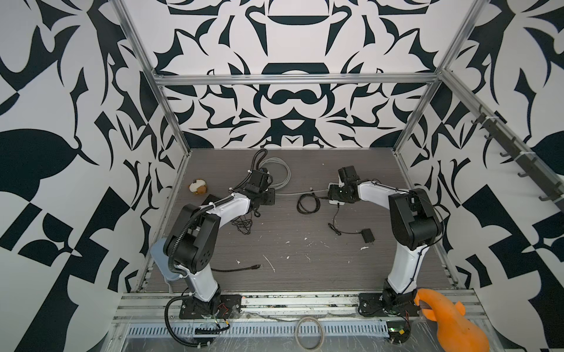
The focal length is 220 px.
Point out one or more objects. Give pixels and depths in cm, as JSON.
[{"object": "black ethernet cable", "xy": [257, 266], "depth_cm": 83.4}, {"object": "brown white round toy", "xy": [199, 187], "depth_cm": 104.4}]
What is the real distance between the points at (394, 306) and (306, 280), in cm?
28.7
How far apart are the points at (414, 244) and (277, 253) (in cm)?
50.3
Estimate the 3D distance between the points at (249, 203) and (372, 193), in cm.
37.7
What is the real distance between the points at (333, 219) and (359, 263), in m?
0.198
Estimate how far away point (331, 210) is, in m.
0.995
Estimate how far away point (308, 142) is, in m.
1.257
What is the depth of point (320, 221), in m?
0.964
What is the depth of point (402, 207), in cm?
54.4
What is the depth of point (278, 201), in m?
1.030
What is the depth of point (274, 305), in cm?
76.3
